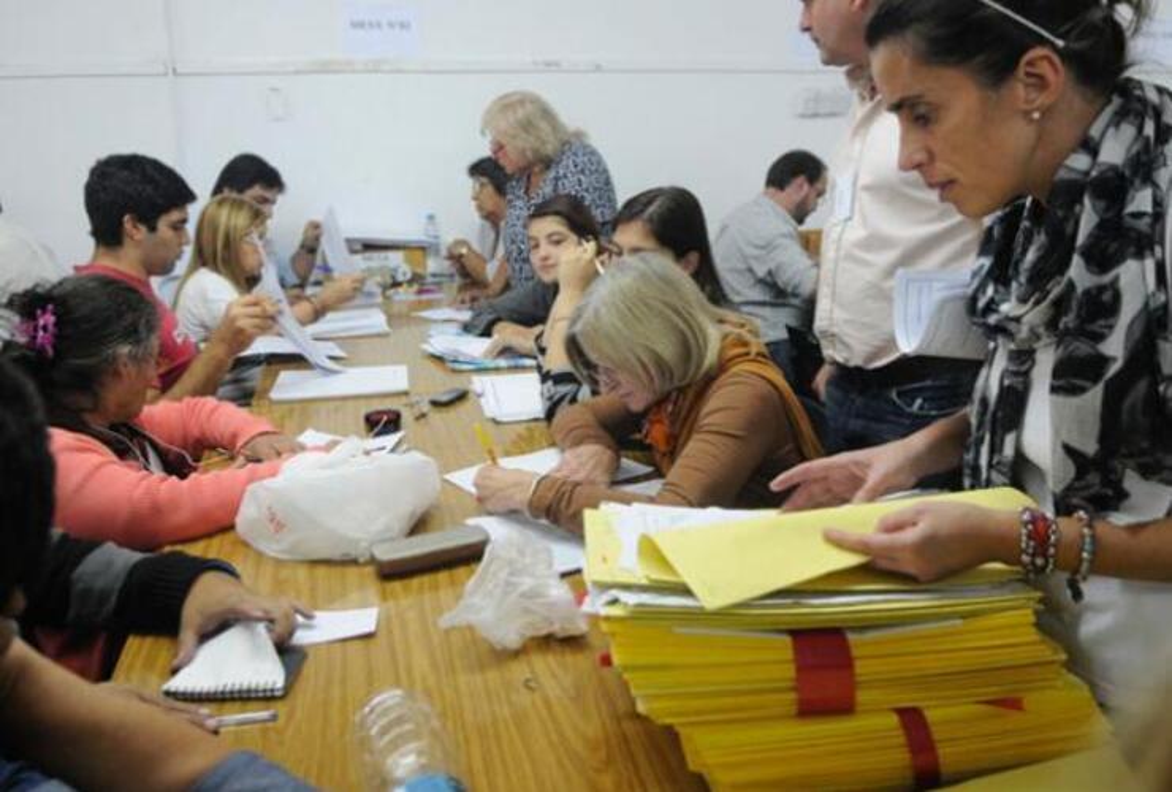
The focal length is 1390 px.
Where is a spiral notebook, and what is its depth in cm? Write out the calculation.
Pixel: (238, 667)
Opposite edges: (163, 685), (304, 653)
Size in pixels = sqrt((304 - 163)**2 + (685 - 653)**2) = 145 px
Real size ~ 14.8 cm
Distance = focal length * real size / size in pixels = 1390 * 14.8 / 145 = 141.9 cm
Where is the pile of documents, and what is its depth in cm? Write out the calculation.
Pixel: (829, 651)
Opposite edges: (591, 590), (1104, 727)
Size in pixels = sqrt((1104 - 591)**2 + (727 - 590)**2) = 531 px
Real size ~ 45.5 cm
Distance = focal length * real size / size in pixels = 1390 * 45.5 / 531 = 119.1 cm
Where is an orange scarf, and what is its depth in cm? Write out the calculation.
Pixel: (692, 396)
Opposite edges: (643, 425), (787, 384)
Size in pixels = sqrt((787 - 643)**2 + (425 - 384)**2) = 150 px
Real size ~ 20.7 cm
Distance = focal length * real size / size in pixels = 1390 * 20.7 / 150 = 191.8 cm
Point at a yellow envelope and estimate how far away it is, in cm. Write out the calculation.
Pixel: (783, 545)
Opposite edges: (656, 574), (1023, 495)
Size in pixels = sqrt((1023 - 656)**2 + (574 - 495)**2) = 375 px
Real size ~ 32.9 cm
Distance = focal length * real size / size in pixels = 1390 * 32.9 / 375 = 121.9 cm
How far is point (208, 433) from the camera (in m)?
2.181
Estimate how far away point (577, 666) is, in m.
1.418
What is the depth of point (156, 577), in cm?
152.8
